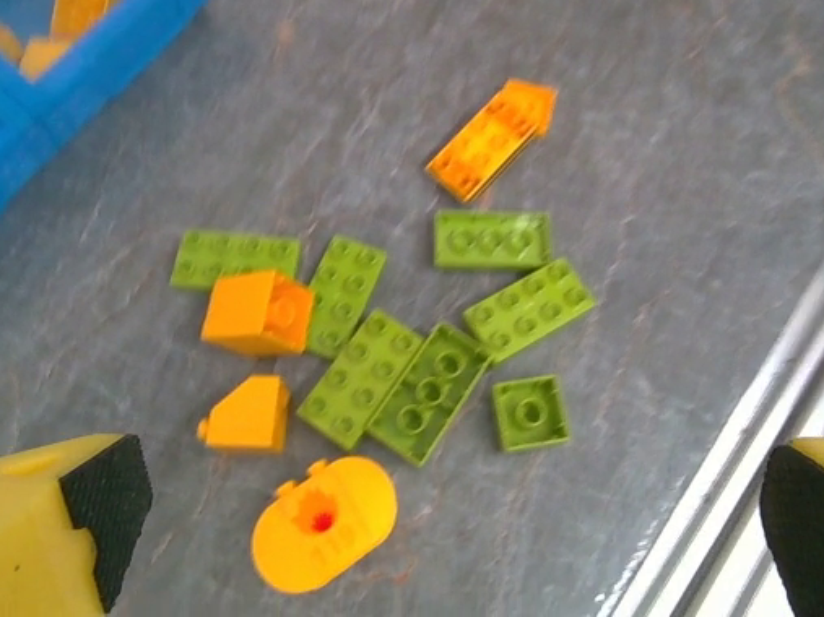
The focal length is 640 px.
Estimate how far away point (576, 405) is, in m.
0.331
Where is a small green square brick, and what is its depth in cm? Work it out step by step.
Position in the image: (529, 414)
Endpoints: (523, 378), (535, 447)
Size in pixels = √((535 - 523)² + (447 - 378)²) = 70 px
True size ≈ 3.4 cm
Depth = focal length × true size / size in pixels = 640 × 3.4 / 70 = 31.1 cm
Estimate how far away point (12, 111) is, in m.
0.313
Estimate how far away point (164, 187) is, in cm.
36.8
